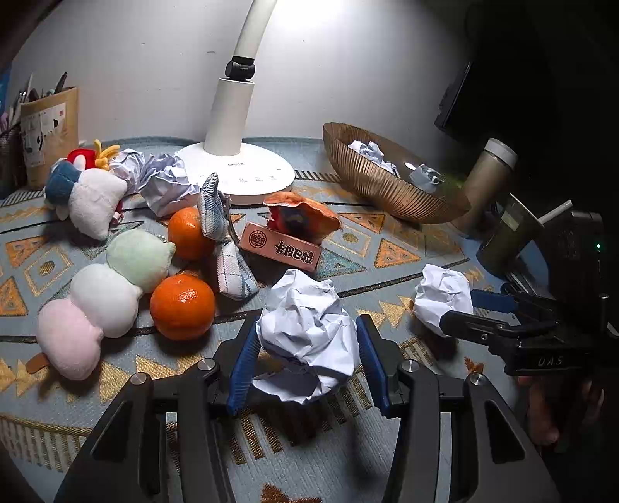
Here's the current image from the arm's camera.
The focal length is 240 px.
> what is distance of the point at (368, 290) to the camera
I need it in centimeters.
20cm.
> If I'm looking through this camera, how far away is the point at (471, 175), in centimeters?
35cm.
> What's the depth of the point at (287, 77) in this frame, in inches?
11in.
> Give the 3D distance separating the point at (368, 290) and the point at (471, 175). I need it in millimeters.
348mm.
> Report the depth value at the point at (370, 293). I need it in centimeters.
20cm.
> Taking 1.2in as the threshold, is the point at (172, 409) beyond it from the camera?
Yes.
